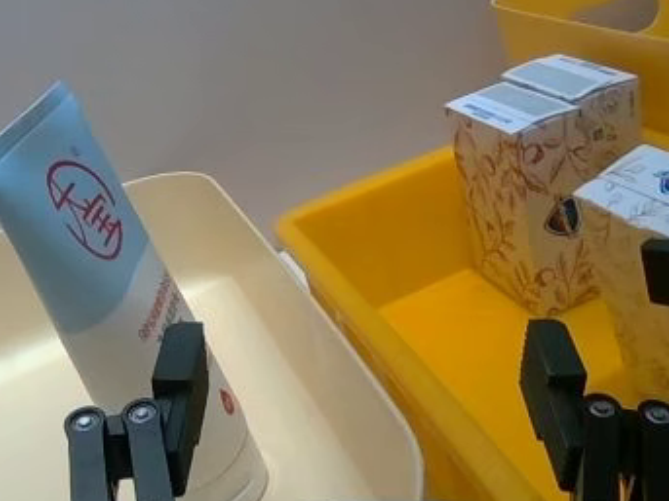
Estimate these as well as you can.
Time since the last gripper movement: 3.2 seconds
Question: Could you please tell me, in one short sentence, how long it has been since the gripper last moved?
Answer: The gripper last moved 3.2 seconds ago.

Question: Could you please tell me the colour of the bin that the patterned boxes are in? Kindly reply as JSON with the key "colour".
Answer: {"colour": "yellow"}

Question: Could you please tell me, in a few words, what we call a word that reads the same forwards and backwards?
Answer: A palindrome.

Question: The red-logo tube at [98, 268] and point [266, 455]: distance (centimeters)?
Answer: 13 cm.

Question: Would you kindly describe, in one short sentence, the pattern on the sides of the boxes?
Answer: The boxes have a brownish-orange pattern of leafy plants.

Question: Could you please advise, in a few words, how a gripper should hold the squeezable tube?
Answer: Gently, without squeezing hard.

